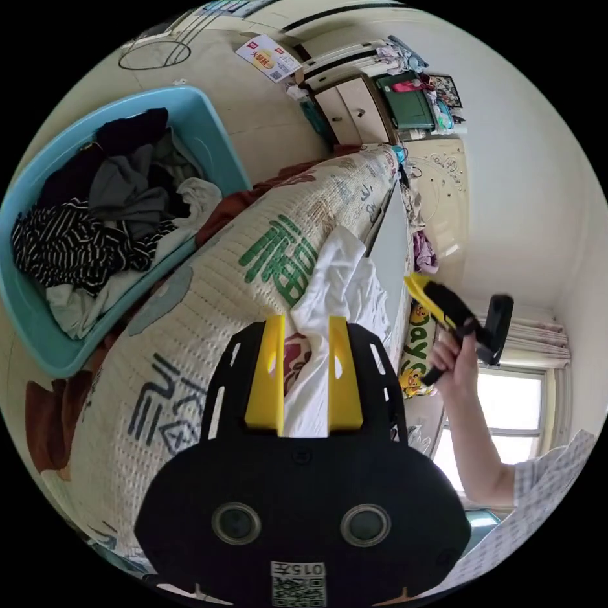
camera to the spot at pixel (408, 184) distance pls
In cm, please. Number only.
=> 97.0
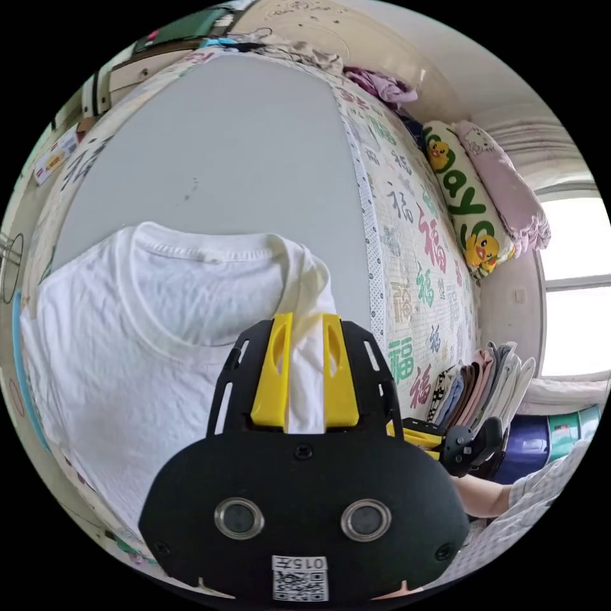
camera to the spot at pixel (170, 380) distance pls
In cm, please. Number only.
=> 12.5
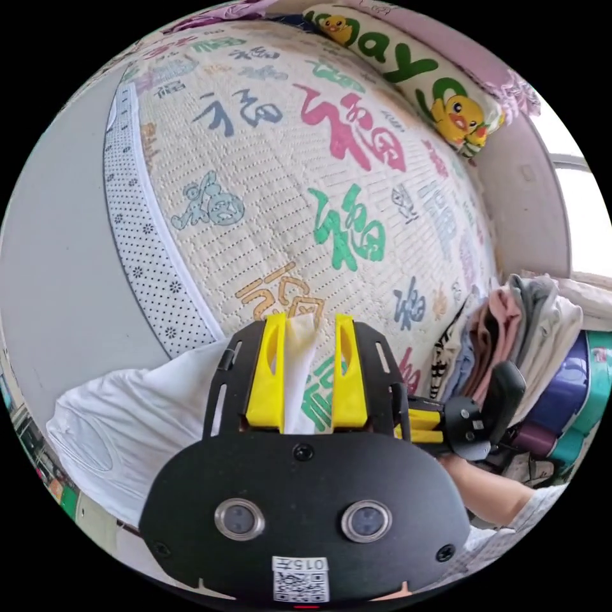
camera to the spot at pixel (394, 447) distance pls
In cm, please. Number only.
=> 4.5
